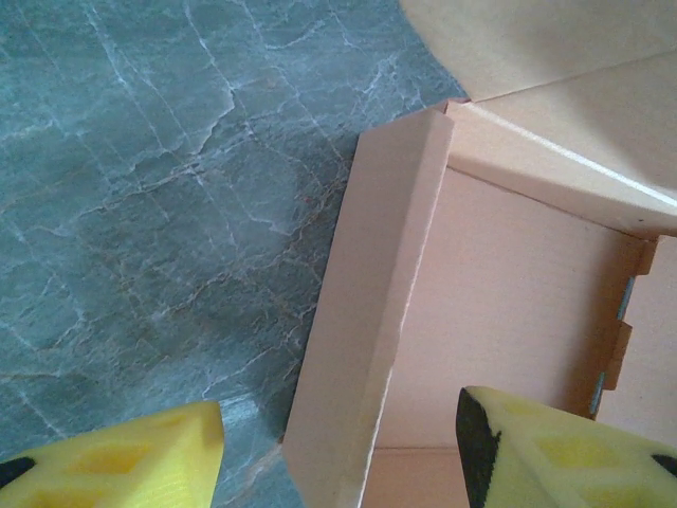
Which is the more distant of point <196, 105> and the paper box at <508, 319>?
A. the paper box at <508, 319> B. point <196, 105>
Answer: A
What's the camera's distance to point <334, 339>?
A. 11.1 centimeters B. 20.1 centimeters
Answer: A
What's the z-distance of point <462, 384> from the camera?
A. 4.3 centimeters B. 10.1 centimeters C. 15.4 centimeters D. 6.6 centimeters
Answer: C
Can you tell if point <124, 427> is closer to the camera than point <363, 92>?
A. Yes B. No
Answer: A
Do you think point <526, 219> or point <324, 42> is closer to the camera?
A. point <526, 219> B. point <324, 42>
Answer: B
